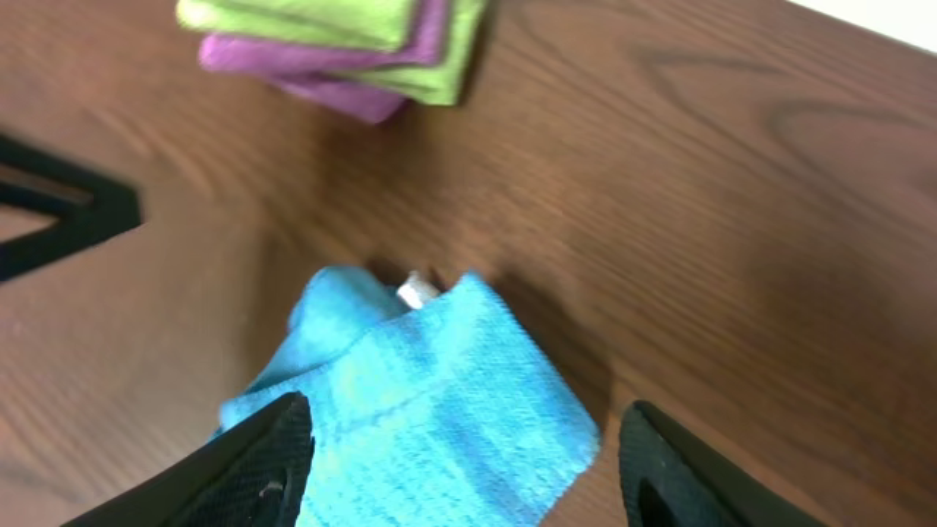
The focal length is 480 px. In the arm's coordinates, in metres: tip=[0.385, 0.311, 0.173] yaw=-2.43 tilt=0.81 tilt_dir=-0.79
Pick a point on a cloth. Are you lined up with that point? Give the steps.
Cloth: at (457, 434)
Going straight down, the gripper lands at: (485, 444)
Offset right in the picture ≈ -0.012 m
Offset up in the picture ≈ 0.004 m
Picture right, in the arm's axes = (cos(yaw), sin(yaw)) = (cos(-2.43), sin(-2.43)) = (-0.757, -0.653)
Picture up, in the arm's axes = (-sin(yaw), cos(yaw)) = (0.653, -0.757)
Move = offset right × picture right + offset up × picture up = -0.012 × (-0.757, -0.653) + 0.004 × (0.653, -0.757) = (0.012, 0.005) m
New position = tip + move = (0.385, 0.311) + (0.012, 0.005) = (0.397, 0.316) m
Length of the move = √(0.012² + 0.005²) = 0.013 m
Lined up (within 0.02 m)? 0.013 < 0.02, so yes
